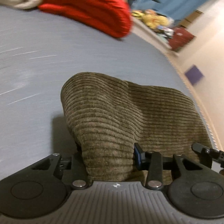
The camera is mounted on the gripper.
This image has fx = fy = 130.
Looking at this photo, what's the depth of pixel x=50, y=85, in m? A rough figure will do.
0.28 m
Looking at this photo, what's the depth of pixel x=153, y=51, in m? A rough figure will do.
1.17 m
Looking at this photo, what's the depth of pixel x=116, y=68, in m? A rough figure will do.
0.51 m
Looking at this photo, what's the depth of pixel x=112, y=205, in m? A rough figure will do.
0.05 m
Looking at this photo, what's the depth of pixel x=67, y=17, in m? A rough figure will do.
0.56 m
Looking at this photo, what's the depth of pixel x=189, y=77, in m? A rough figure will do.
1.35 m
